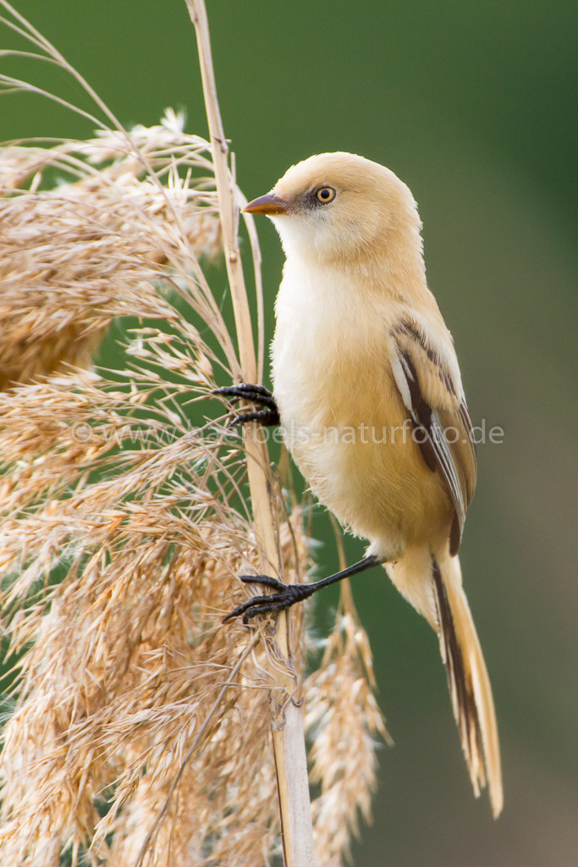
| more distant: the bird near (377, 411) or the point at (87, 517) | bird near (377, 411) |
| more distant: the point at (417, 338) or the point at (53, 732) | point at (417, 338) |
| estimated depth of the point at (300, 214) (centimetres) | 23.8 |
| 3D distance between the point at (87, 517) and the point at (53, 732) (centimetres) | 3.5 |
